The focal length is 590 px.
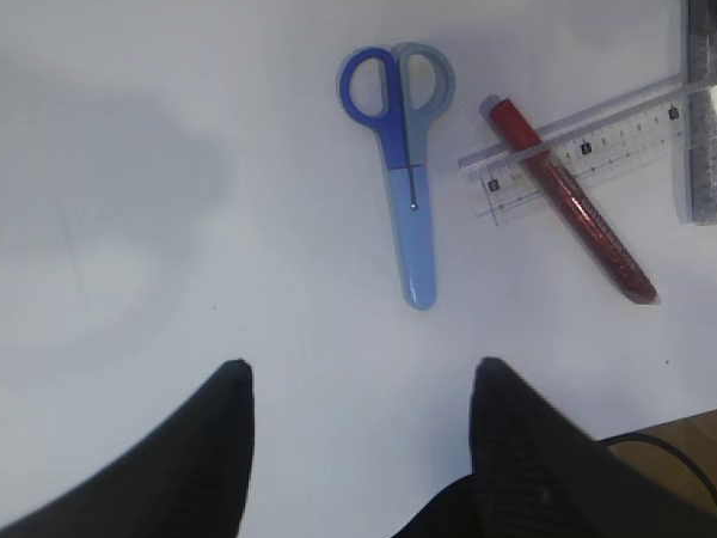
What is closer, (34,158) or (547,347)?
(34,158)

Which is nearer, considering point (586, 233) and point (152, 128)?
point (152, 128)

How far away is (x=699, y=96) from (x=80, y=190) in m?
0.29

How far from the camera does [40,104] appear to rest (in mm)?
238

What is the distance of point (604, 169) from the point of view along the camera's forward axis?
0.948ft

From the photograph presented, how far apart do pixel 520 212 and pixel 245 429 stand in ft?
0.70

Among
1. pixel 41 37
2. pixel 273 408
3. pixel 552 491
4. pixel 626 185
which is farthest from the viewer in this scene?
pixel 626 185

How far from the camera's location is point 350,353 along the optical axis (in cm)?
28.1

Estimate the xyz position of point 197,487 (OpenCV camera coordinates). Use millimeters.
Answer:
(-23, 31, 84)

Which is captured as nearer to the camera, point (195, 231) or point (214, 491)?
point (214, 491)

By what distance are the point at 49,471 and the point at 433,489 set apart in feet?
0.58

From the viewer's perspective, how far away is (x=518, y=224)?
0.29m

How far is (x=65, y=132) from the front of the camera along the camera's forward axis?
242 mm

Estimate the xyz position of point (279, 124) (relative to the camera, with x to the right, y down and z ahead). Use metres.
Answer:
(-0.036, -0.064, 0.260)

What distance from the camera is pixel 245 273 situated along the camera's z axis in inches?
10.45

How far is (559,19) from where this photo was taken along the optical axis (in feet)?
0.93

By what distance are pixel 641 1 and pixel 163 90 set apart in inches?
9.22

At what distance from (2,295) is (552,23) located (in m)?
0.28

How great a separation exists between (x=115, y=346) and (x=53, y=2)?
0.14 meters

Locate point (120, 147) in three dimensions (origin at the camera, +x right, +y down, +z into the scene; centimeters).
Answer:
(-10.1, -5.1, 24.7)

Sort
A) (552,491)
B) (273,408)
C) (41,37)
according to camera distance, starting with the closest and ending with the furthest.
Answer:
(552,491)
(41,37)
(273,408)

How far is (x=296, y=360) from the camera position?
0.905 ft

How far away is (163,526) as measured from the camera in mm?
69
